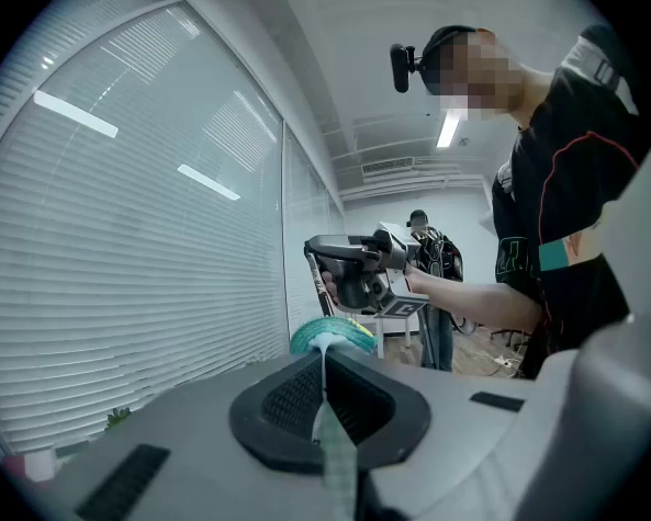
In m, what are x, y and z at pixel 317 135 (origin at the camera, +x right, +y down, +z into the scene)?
(-0.092, -1.684, 1.930)

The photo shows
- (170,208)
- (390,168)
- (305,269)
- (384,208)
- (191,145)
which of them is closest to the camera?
(170,208)

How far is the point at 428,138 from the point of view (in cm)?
212.5

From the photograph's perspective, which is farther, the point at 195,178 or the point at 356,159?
the point at 356,159

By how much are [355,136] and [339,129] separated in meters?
0.28

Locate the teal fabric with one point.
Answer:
(350, 335)

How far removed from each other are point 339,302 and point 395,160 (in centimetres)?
293.6

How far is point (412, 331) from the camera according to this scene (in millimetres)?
2621

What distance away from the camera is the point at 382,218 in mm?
3036

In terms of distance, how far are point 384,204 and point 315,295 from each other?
8.452ft

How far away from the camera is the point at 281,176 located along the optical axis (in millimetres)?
950

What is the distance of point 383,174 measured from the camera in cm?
257.8

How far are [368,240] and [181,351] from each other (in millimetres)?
530

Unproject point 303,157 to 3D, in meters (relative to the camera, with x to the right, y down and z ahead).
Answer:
(-0.195, -0.948, 1.376)

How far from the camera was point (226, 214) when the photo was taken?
0.55m

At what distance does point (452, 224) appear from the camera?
2691mm

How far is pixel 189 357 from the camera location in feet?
1.10

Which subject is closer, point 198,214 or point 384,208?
point 198,214
